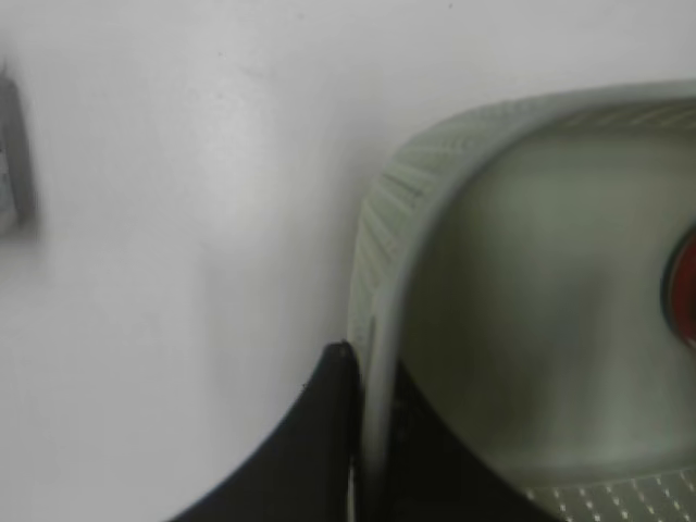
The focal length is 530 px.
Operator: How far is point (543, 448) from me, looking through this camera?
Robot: I'd estimate 0.206 m.
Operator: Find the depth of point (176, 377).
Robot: Looks like 0.226 m.
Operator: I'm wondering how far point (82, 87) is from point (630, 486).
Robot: Straight line: 0.254 m.
